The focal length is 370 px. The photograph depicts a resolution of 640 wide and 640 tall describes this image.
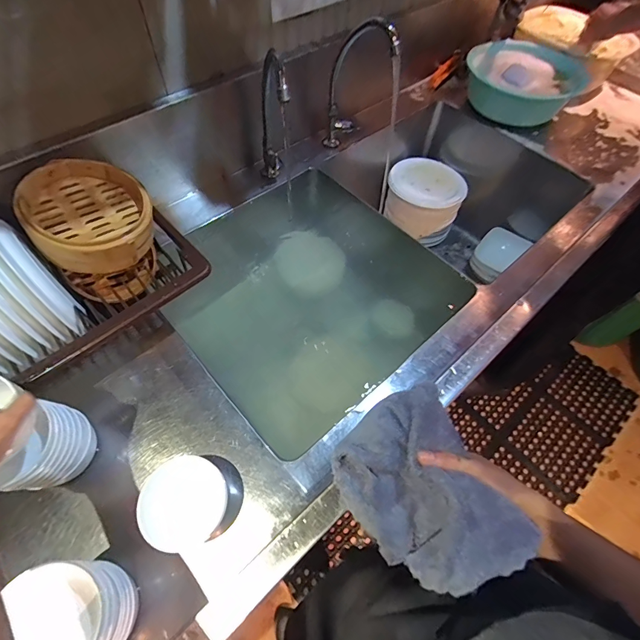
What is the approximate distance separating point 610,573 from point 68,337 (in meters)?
0.674

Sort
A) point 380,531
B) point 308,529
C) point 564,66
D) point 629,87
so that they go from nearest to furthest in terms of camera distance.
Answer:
point 380,531
point 308,529
point 564,66
point 629,87

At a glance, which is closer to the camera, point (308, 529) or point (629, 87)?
point (308, 529)

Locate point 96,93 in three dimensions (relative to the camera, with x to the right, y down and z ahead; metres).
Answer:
(-0.374, -0.379, 0.614)

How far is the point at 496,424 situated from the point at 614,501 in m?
0.452

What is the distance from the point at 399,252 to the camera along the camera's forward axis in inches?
33.72

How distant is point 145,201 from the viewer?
23.86 inches

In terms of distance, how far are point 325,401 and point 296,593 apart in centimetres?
70.2

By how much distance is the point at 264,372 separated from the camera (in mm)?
823

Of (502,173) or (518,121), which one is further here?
(502,173)

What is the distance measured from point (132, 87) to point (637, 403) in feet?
6.530

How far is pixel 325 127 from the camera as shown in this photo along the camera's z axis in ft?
3.303

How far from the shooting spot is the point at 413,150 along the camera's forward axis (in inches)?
49.91

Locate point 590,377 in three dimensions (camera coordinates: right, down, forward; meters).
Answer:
(1.153, 0.246, 1.566)

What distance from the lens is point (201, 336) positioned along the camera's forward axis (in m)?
0.769

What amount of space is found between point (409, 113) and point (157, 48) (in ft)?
2.661

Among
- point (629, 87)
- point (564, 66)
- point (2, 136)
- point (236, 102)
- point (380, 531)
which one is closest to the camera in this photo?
point (380, 531)

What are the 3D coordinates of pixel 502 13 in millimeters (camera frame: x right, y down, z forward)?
(544, -912, 1093)

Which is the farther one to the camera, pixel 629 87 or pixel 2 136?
pixel 629 87

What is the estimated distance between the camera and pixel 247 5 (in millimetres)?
695

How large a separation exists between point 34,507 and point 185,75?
2.494 ft

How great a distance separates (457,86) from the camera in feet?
3.696

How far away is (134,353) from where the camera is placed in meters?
0.656
